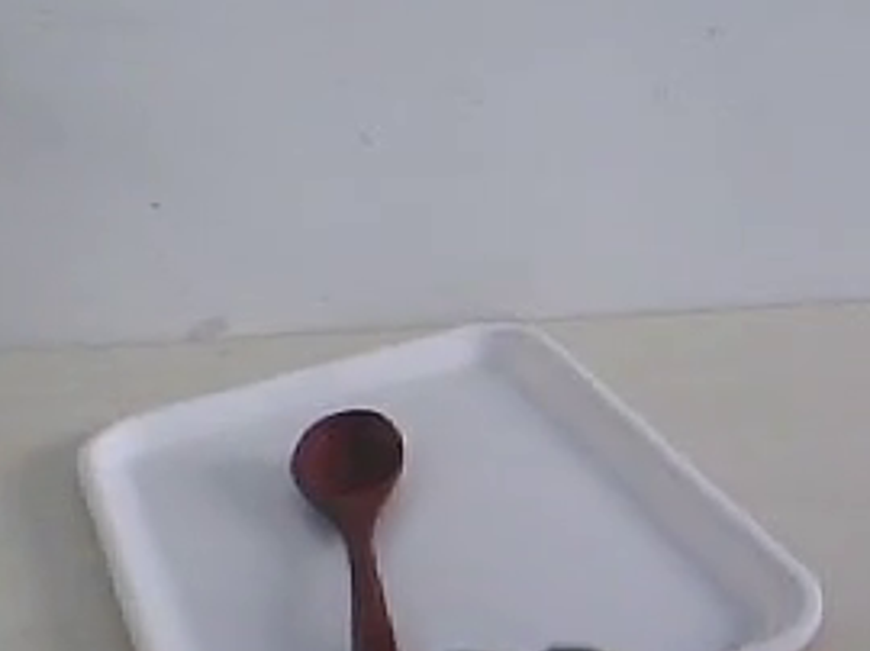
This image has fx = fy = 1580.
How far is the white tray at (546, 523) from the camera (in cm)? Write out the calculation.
True size ≈ 19.4 cm
Edge pixels: (140, 650), (691, 467)
Size in pixels = √((691 - 140)² + (650 - 467)²) = 581 px
Distance from the camera = focal length × true size / size in pixels = 1580 × 19.4 / 581 = 52.8 cm
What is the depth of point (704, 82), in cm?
65.1
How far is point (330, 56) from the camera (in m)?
0.66
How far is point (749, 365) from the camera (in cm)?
64.7
